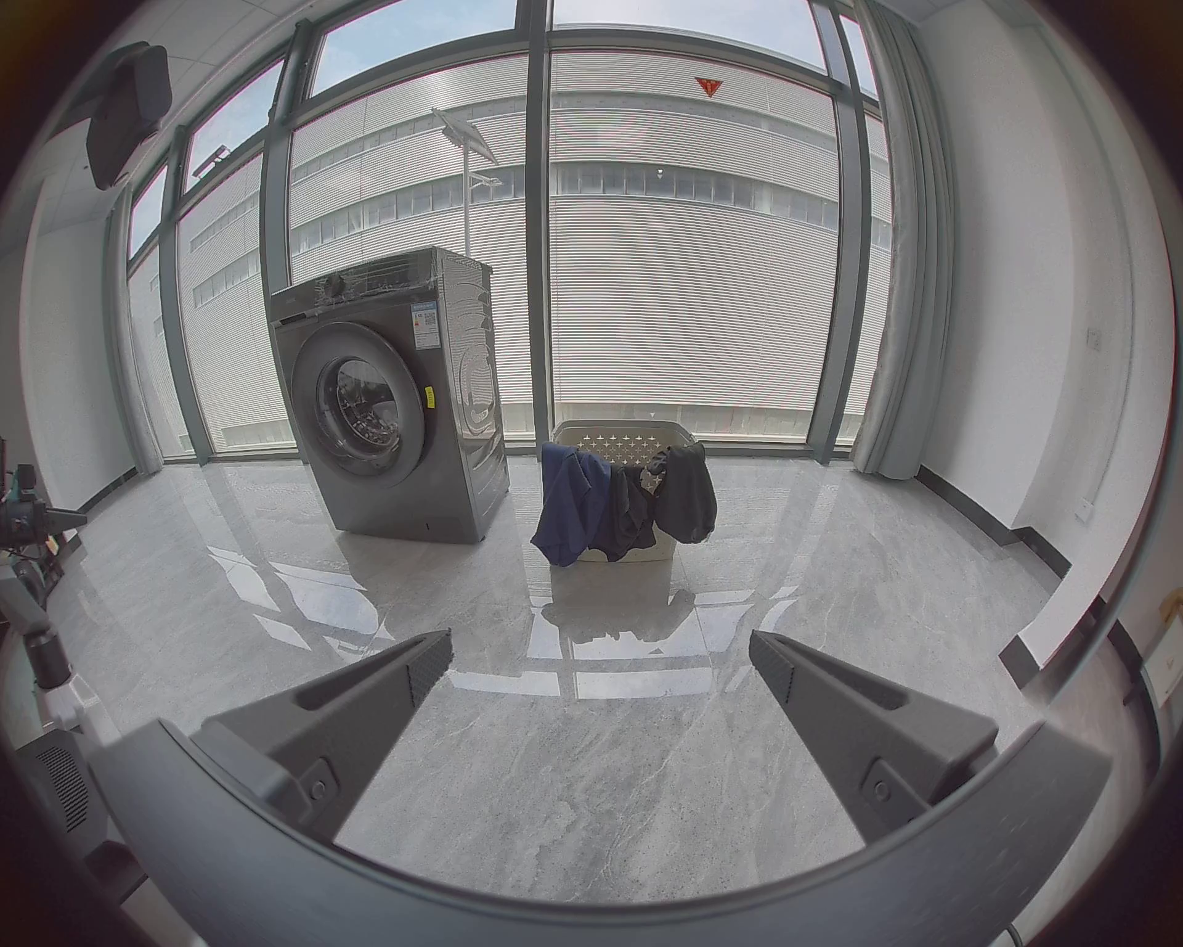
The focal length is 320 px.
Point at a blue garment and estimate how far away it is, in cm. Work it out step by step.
Location: (577, 478)
Endpoints: (543, 503), (604, 510)
Span in the image = √((604 - 543)² + (510 - 503)²) = 61 px
Physical span ≈ 14.5 cm
Depth = focal length × physical span / span in the image = 320 × 14.5 / 61 = 76.1 cm
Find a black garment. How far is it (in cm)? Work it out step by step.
Location: (626, 528)
Endpoints: (604, 508), (652, 521)
Span in the image = √((652 - 604)² + (521 - 508)²) = 50 px
Physical span ≈ 12.2 cm
Depth = focal length × physical span / span in the image = 320 × 12.2 / 50 = 78.1 cm
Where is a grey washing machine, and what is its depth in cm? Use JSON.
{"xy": [384, 346], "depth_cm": 65.4}
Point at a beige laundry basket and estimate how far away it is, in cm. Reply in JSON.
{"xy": [621, 442], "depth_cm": 98.7}
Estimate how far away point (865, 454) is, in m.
1.336
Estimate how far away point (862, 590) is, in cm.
74.3
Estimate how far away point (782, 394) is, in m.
1.519
